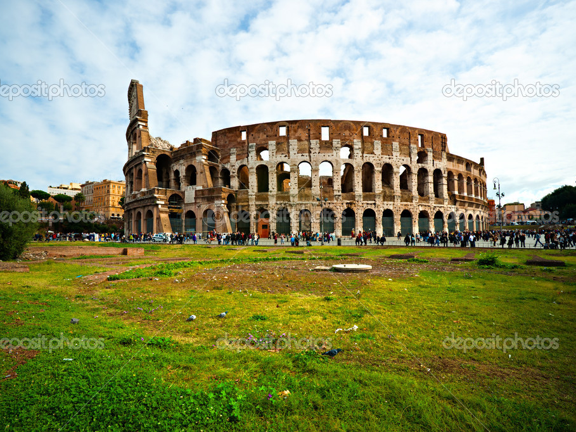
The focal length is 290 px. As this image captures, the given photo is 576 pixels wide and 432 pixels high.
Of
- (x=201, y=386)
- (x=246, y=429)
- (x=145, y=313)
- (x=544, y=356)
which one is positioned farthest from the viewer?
(x=145, y=313)

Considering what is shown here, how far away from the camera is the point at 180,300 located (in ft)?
21.8

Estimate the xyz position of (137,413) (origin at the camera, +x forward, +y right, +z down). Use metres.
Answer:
(2.54, -1.38, 1.80)

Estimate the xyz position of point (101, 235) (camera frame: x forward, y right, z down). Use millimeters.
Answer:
(50312, -33873, 3493)

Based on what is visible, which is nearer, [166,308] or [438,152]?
[166,308]

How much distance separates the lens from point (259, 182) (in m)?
40.8

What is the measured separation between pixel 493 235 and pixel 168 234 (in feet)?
115

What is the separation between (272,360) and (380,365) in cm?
137

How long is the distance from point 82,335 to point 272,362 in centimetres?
293

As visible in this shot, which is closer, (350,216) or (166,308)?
(166,308)

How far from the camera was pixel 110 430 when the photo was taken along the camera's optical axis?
2341 millimetres

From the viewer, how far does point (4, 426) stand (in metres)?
2.25

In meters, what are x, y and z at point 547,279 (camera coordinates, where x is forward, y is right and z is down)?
(9.92, 8.53, 2.08)

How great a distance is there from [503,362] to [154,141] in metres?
48.1

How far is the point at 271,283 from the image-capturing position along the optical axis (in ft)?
30.0

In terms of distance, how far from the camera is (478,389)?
3.20 m

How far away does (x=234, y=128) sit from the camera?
39197 millimetres

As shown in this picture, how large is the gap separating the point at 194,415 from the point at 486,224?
61232 mm

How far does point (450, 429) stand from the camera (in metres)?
2.60

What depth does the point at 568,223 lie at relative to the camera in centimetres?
6234

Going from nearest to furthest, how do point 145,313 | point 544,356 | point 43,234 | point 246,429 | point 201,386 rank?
point 246,429
point 201,386
point 544,356
point 145,313
point 43,234

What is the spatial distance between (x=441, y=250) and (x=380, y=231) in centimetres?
1562

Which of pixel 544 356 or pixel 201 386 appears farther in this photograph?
pixel 544 356
